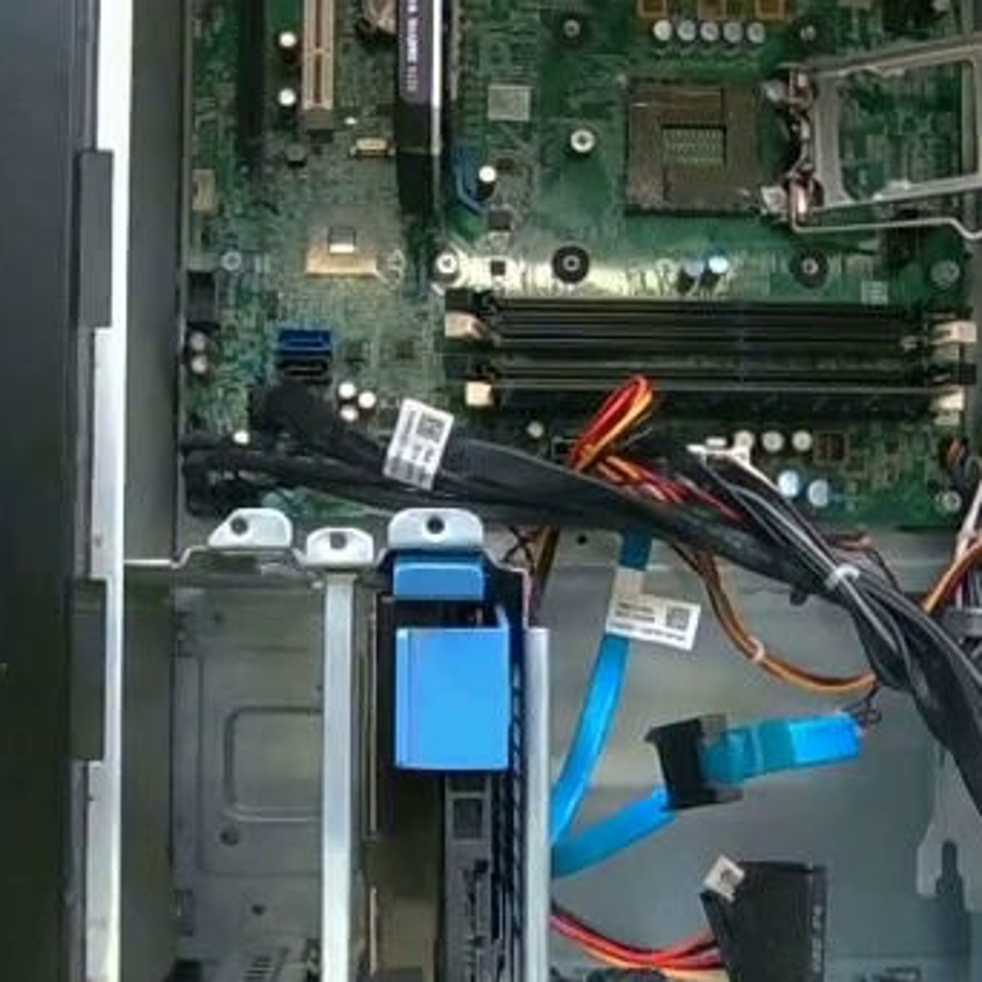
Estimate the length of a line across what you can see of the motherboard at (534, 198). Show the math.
Physical size ~ 23.3 cm
Edges: (187, 194), (948, 204)
Apparent size = sqrt((948 - 187)**2 + (204 - 194)**2) = 761 px
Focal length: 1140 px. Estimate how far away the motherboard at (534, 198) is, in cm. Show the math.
Depth = focal length * physical size / apparent size = 1140 * 23.3 / 761 = 34.9 cm
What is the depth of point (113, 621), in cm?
19.9
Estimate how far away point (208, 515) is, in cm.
35.3
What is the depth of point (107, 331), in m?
0.201
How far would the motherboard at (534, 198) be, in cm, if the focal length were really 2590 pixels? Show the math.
Depth = focal length * physical size / apparent size = 2590 * 23.3 / 761 = 79.3 cm
